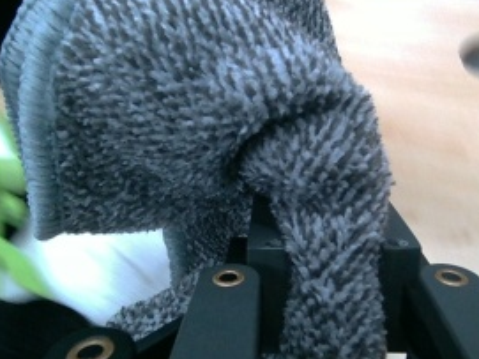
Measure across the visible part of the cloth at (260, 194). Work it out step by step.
Actual span ≈ 8.0 cm
Edges: (29, 194), (387, 194)
Apparent span = 387 - 29 = 358 px
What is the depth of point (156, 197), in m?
0.096
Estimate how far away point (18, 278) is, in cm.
28.5
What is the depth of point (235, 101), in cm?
7.3
